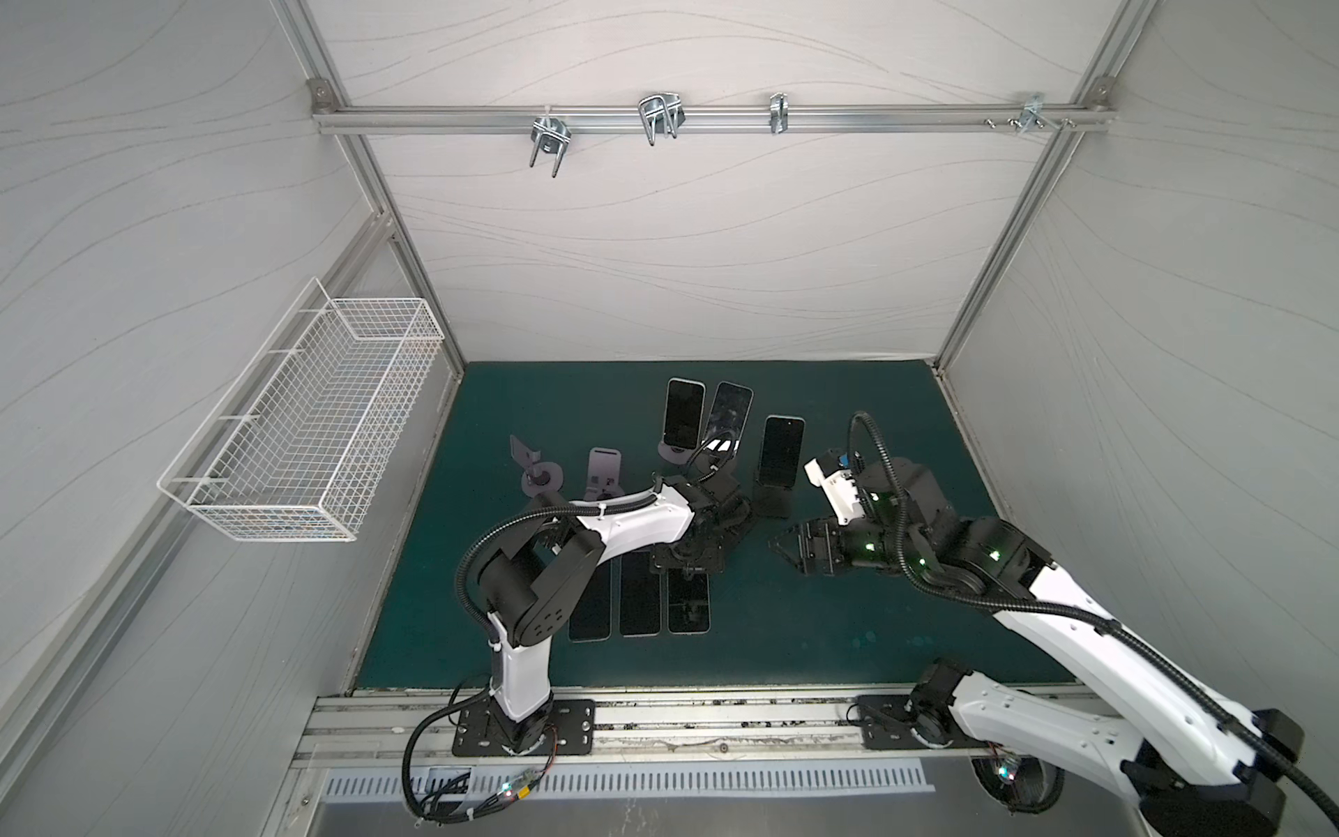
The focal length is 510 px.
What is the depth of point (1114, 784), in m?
0.489
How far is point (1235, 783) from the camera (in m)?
0.388
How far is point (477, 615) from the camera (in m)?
0.503
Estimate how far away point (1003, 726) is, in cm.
58.5
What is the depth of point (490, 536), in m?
0.468
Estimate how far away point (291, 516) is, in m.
0.562
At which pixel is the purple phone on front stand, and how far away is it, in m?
(639, 591), 0.870 m
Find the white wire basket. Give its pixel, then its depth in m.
(295, 448), 0.689 m
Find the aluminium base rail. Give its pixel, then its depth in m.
(633, 723), 0.765 m
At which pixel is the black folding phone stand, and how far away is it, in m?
(725, 539), 0.919 m
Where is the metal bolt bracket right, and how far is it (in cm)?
(1032, 111), 78.2 cm
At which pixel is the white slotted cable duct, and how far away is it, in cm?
(369, 788), 70.5 cm
